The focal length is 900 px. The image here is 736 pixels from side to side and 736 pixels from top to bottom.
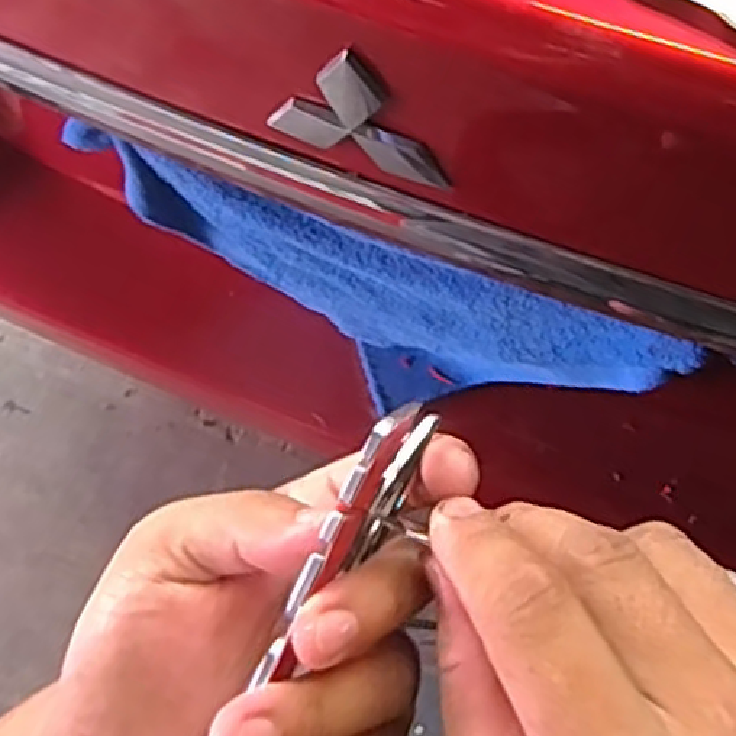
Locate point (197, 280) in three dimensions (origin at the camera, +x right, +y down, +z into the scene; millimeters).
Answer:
(-159, -88, 892)

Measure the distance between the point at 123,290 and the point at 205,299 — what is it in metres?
0.074

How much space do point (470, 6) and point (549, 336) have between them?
322mm

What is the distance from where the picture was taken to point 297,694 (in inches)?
9.41

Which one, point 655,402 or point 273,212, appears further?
point 655,402

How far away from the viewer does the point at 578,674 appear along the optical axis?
0.190 metres

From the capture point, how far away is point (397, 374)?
0.763m

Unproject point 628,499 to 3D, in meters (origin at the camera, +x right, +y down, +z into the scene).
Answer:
(0.213, 0.105, 0.735)

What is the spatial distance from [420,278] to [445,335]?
0.254 feet

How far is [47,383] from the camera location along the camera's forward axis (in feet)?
4.884

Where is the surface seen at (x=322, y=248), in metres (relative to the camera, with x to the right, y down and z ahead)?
(-0.029, -0.083, 0.616)

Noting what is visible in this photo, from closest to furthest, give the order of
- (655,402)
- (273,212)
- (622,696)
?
(622,696), (273,212), (655,402)

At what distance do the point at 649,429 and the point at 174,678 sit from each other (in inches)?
21.17

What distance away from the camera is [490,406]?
757mm

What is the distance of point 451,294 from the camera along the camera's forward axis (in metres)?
0.600

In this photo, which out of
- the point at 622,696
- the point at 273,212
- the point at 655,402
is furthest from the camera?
the point at 655,402

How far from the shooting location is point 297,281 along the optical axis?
2.244 ft

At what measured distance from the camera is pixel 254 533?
25.6cm

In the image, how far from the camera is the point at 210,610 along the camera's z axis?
10.73 inches

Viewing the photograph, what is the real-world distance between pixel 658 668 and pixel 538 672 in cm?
2.9

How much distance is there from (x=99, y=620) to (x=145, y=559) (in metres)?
0.021
